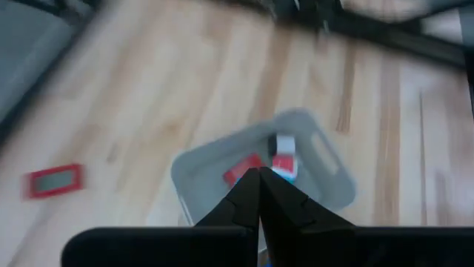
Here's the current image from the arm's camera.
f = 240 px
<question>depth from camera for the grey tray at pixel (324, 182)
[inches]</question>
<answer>Around 13.5 inches.</answer>
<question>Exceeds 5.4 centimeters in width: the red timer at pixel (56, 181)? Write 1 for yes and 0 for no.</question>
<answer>0</answer>
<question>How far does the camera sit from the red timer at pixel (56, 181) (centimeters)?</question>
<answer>Around 31.6 centimeters.</answer>
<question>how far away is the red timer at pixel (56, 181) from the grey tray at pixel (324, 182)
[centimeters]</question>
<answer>Around 36.8 centimeters.</answer>
